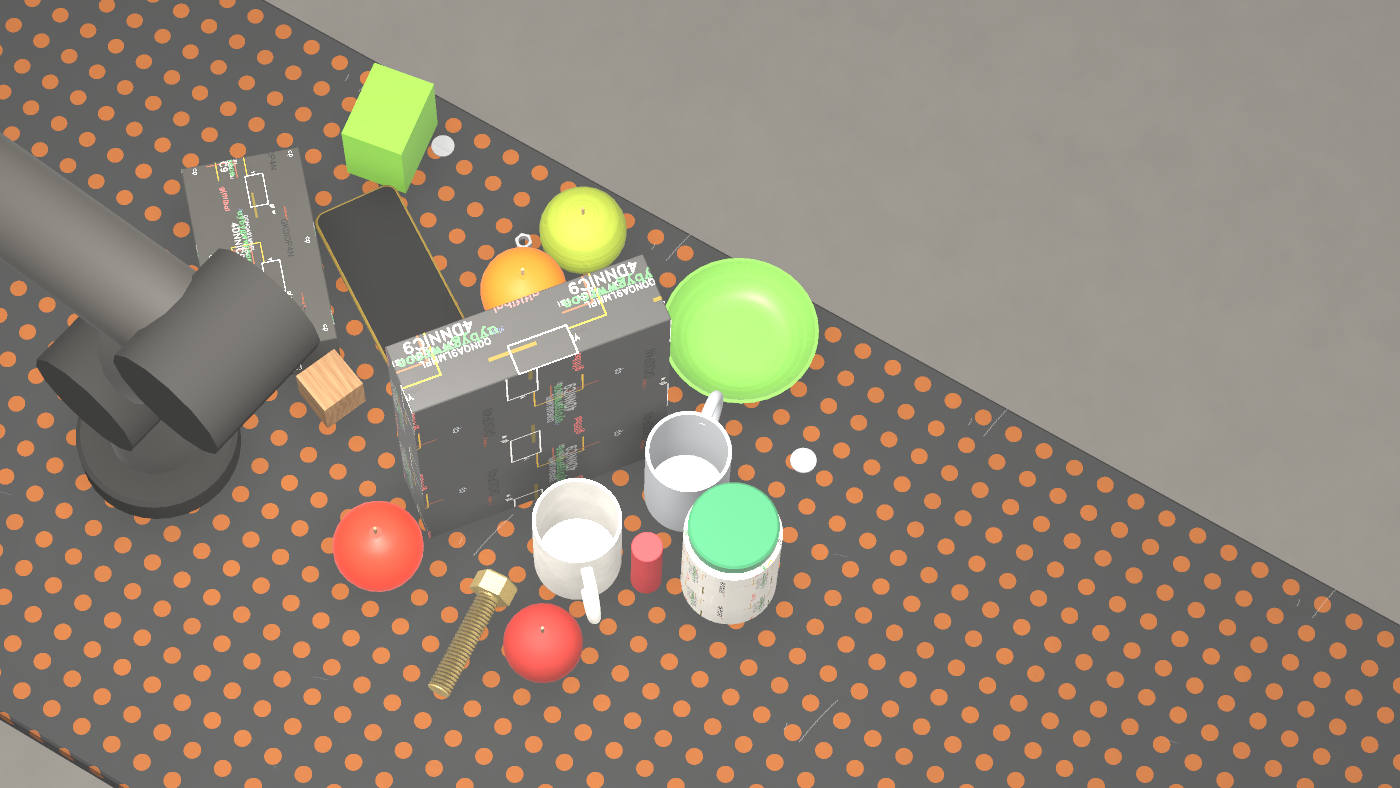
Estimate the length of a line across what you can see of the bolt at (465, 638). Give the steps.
Real size: about 10.9 cm
Endpoints: (435, 692), (501, 574)
Size in pixels = sqrt((501 - 435)^2 + (692 - 574)^2) = 135 px
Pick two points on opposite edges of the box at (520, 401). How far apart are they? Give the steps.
Real size: about 22.6 cm
Endpoints: (400, 445), (669, 348)
Size in pixels = sqrt((669 - 400)^2 + (445 - 348)^2) = 286 px
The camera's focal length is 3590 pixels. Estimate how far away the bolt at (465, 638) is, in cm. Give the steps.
Distance = focal length * real size / size in pixels = 3590 * 10.9 / 135 = 289.9 cm
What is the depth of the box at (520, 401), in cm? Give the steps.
Distance = focal length * real size / size in pixels = 3590 * 22.6 / 286 = 283.7 cm
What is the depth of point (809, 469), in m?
2.97
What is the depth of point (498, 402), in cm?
273.0
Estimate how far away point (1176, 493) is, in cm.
377.7
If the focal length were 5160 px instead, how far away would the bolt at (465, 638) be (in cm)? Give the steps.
Distance = focal length * real size / size in pixels = 5160 * 10.9 / 135 = 416.6 cm
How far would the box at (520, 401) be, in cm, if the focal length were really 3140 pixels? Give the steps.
Distance = focal length * real size / size in pixels = 3140 * 22.6 / 286 = 248.1 cm
